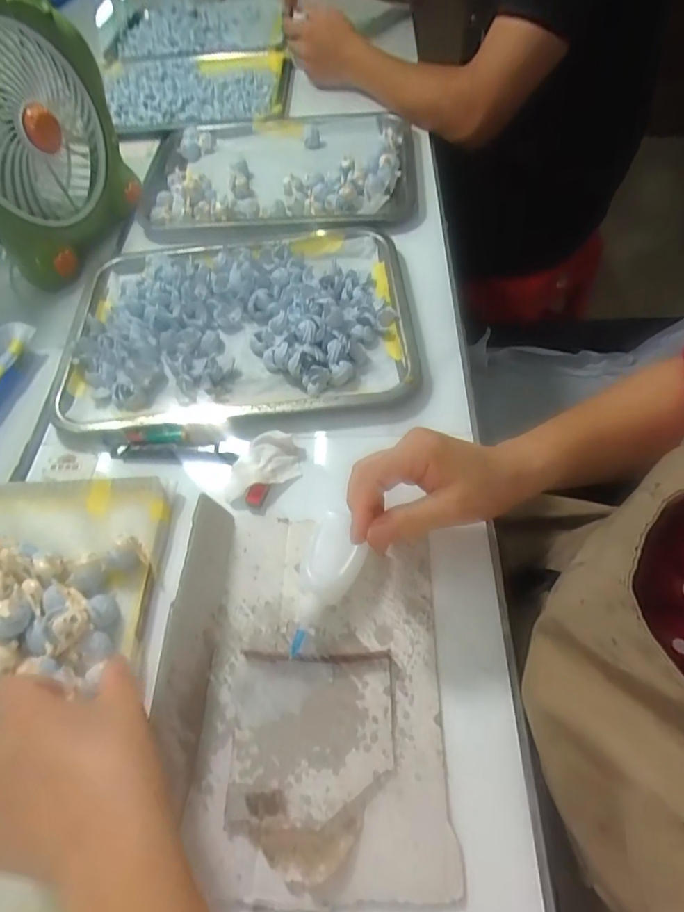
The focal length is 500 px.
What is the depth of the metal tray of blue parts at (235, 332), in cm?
50.9
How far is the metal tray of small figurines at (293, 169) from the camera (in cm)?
66.7
